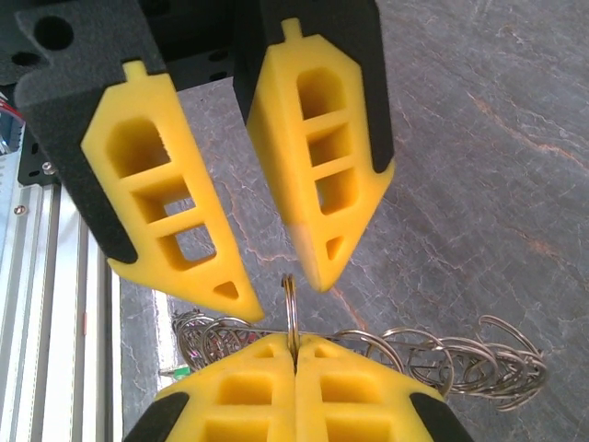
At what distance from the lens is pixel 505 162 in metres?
0.348

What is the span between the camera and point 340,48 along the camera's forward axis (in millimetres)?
78

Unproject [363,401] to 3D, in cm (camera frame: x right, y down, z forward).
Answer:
(1.3, 3.7, 7.2)

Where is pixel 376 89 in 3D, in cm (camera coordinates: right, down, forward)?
(1.8, -3.0, 8.4)

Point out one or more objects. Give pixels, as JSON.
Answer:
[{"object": "small split ring", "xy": [290, 298]}]

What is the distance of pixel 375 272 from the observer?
0.303 meters

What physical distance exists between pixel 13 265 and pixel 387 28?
489 mm

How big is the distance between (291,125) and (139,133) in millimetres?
32

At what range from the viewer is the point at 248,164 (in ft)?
1.195

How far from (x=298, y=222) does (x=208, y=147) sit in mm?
307

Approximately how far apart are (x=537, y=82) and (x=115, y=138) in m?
0.464

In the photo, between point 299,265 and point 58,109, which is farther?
point 299,265

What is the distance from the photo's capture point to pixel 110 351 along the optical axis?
0.286m

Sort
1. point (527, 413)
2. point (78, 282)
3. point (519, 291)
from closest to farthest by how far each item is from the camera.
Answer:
point (527, 413) < point (519, 291) < point (78, 282)

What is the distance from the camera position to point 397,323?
0.281 meters

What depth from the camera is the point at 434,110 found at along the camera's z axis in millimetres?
385

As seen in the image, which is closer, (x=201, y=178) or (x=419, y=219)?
(x=201, y=178)

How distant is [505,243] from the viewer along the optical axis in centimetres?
30.8
